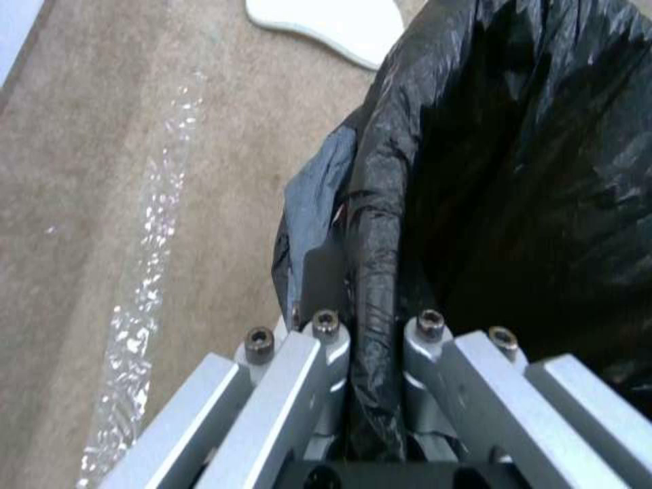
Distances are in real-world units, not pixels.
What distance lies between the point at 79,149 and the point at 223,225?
19.6 centimetres

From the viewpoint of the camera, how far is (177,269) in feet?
1.315

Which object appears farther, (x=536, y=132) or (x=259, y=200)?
(x=259, y=200)

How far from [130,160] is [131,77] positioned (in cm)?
10.4

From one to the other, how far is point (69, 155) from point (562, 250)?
518 millimetres

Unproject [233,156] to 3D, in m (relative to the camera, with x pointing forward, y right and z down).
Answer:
(0.463, -0.130, -0.092)

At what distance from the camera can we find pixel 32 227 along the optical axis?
378 millimetres

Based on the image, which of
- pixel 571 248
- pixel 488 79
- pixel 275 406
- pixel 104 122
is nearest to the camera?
pixel 275 406

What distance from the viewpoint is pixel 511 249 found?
0.655 ft

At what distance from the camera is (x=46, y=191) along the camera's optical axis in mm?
393

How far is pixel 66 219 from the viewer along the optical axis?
389 mm

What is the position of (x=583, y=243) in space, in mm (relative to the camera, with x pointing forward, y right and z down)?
(183, 144, -1)

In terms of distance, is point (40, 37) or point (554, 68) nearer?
point (554, 68)

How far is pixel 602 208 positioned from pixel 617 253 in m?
0.023

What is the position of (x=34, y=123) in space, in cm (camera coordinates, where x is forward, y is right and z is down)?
(41.4, -37.0, -11.5)

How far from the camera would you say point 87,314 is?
36.4 centimetres

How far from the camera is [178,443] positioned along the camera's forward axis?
66 mm

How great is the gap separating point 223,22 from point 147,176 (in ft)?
0.783

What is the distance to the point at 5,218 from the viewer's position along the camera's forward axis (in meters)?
0.375

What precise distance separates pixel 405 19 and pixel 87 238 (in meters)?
0.598

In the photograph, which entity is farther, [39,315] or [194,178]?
[194,178]

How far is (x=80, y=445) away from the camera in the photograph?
1.077 ft

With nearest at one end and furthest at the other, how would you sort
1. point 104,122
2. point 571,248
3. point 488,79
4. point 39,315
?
point 488,79 → point 571,248 → point 39,315 → point 104,122
